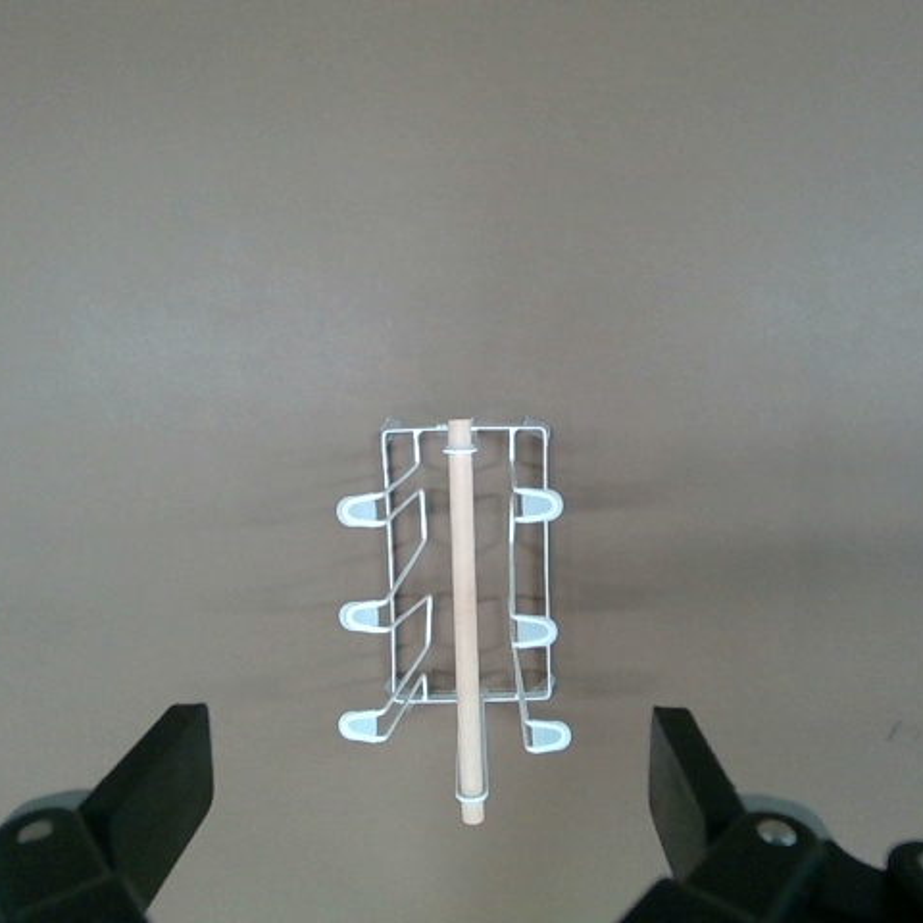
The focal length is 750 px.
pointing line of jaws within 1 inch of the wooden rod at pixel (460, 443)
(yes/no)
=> No.
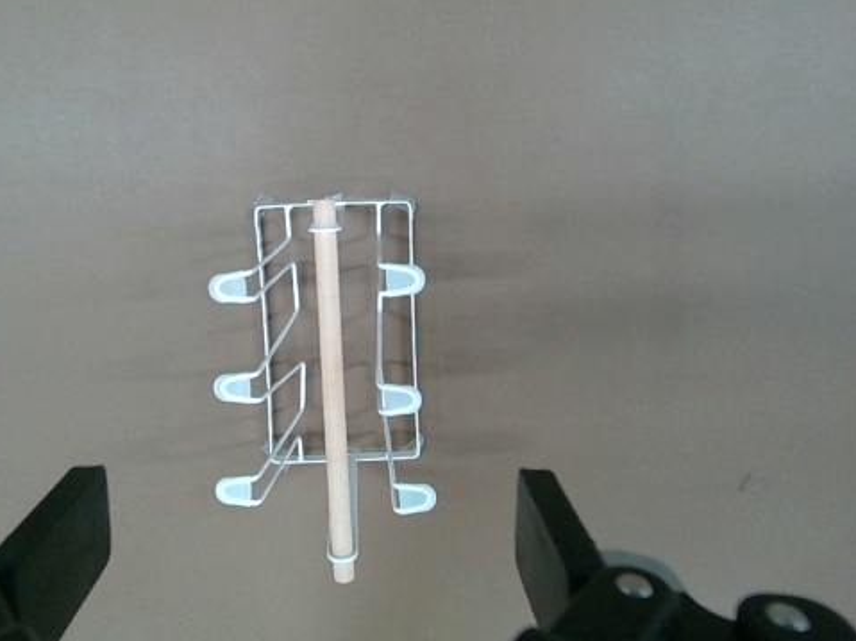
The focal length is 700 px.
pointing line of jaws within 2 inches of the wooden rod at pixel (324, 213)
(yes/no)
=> No.
